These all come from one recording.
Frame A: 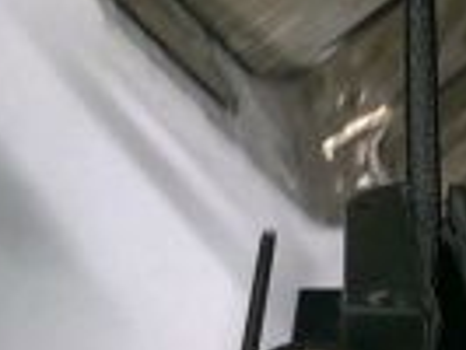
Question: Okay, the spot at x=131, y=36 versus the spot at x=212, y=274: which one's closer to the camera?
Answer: the spot at x=212, y=274

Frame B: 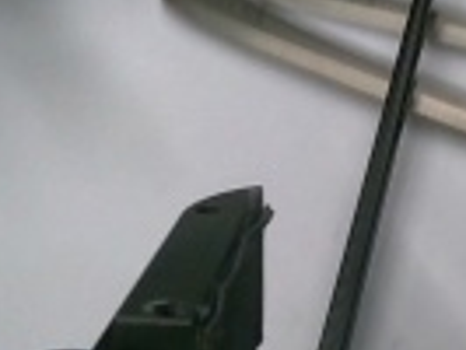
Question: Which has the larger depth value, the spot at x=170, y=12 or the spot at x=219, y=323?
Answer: the spot at x=170, y=12

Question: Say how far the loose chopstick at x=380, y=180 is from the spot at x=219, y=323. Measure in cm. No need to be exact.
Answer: 11 cm

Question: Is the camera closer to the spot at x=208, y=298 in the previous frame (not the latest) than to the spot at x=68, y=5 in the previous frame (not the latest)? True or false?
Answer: true

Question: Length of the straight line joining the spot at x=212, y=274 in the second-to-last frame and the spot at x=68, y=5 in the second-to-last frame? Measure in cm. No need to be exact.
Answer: 15 cm

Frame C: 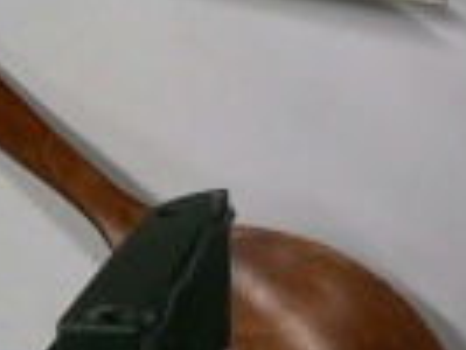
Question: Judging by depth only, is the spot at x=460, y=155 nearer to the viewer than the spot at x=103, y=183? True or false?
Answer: true

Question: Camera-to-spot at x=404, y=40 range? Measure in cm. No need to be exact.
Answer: 16 cm

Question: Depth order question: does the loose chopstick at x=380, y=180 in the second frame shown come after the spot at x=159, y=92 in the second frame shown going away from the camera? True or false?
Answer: false

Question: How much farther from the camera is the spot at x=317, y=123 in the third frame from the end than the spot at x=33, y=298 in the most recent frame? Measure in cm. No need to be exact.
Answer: 4 cm

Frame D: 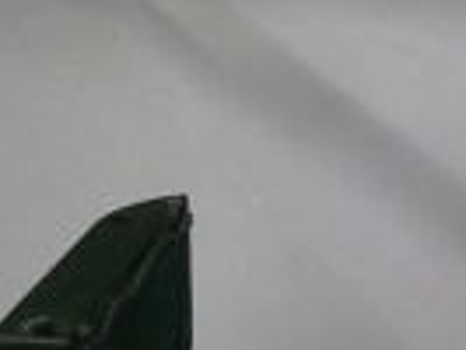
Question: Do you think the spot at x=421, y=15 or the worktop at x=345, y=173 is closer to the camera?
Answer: the worktop at x=345, y=173

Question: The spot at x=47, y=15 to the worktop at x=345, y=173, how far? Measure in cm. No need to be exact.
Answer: 13 cm

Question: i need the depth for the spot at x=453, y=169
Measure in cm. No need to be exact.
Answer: 17 cm

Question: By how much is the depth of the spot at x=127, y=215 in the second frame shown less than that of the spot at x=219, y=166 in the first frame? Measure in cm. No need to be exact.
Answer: 8 cm

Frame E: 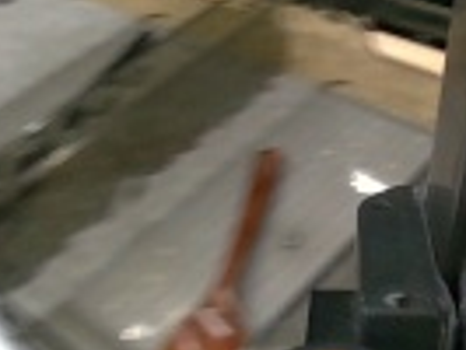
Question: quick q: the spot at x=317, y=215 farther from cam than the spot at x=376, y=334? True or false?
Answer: true

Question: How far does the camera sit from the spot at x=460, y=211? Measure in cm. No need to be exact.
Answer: 8 cm

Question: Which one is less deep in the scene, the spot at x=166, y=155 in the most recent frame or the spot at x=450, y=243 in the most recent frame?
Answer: the spot at x=450, y=243 in the most recent frame

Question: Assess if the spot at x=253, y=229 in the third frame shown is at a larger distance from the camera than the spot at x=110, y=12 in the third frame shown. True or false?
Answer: false

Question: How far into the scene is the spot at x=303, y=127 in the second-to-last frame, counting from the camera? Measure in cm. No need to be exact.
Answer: 19 cm

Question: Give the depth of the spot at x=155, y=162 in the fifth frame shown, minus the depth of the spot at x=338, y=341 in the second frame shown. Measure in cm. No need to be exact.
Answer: 28 cm

